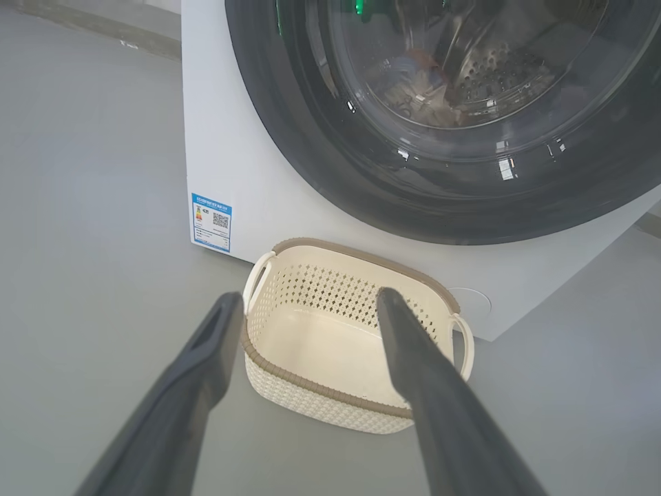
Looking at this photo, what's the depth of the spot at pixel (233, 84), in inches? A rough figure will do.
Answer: Looks like 15 in.
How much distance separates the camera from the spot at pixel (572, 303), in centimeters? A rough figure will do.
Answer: Estimated at 78 cm.
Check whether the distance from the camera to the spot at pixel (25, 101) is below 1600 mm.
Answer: Yep
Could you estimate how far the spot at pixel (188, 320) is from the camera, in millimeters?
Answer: 491 mm or so.
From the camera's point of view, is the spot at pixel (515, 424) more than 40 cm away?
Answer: Yep
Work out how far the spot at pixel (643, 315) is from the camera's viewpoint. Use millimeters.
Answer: Roughly 818 mm.
